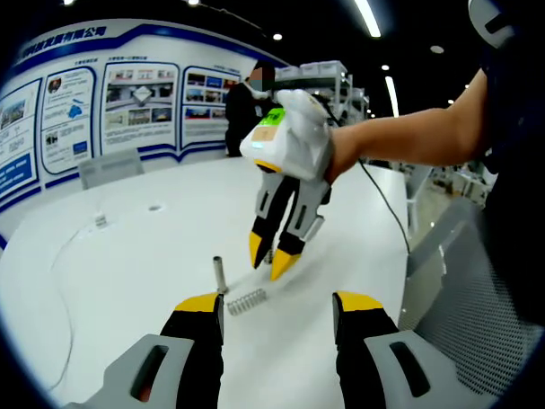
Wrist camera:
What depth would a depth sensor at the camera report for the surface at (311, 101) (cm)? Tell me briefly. Roughly 13.3cm from the viewpoint.
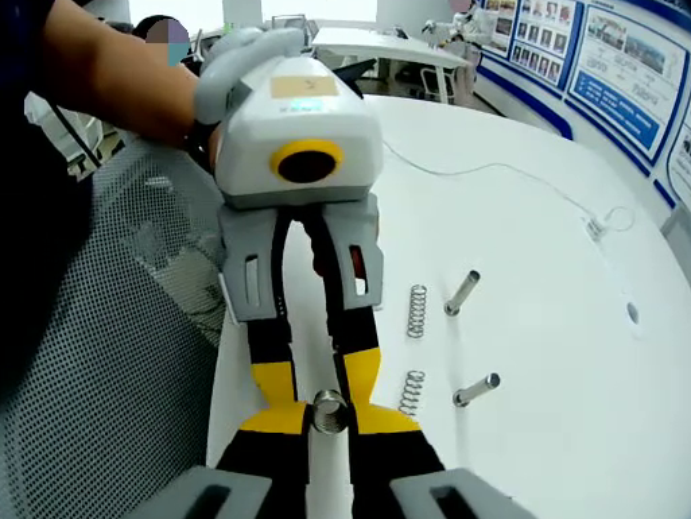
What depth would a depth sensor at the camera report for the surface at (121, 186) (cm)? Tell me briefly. Roughly 19.6cm from the viewpoint.
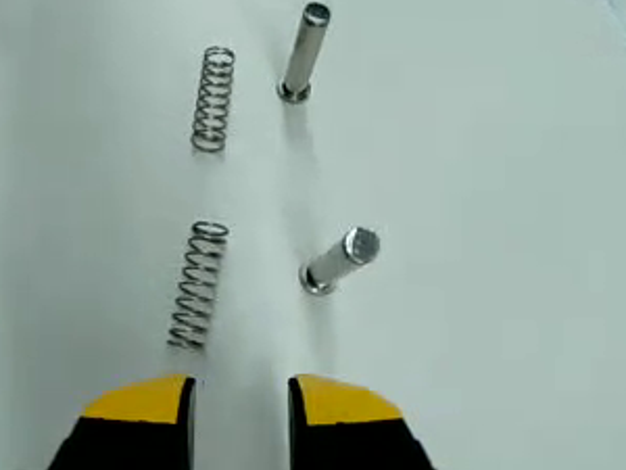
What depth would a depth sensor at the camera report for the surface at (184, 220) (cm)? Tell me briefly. Roughly 18.3cm from the viewpoint.
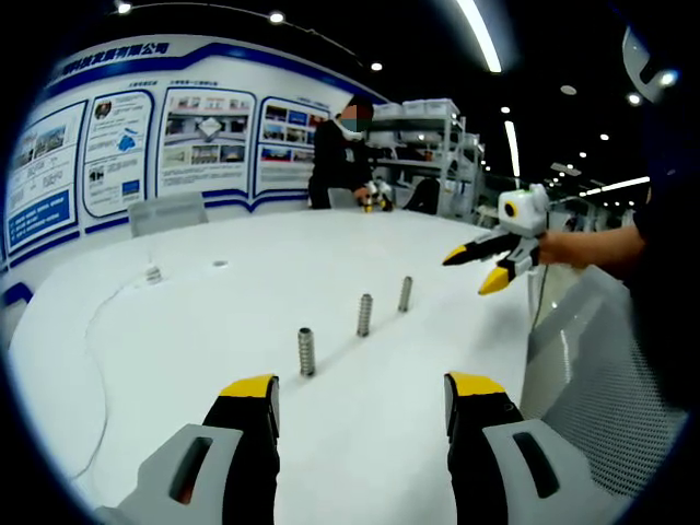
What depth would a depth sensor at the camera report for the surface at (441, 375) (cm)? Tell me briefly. Roughly 23.5cm from the viewpoint.
